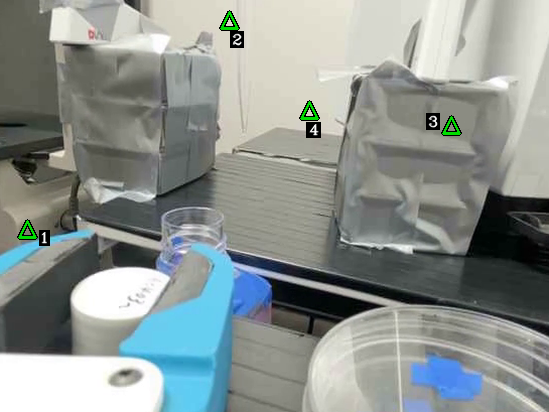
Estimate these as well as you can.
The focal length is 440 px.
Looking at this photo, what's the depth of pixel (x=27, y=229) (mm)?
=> 403
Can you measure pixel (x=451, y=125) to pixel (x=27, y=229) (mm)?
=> 366
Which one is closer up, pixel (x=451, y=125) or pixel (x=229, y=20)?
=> pixel (x=451, y=125)
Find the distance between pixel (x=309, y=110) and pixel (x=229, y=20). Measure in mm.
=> 289
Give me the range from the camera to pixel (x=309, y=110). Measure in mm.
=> 1067
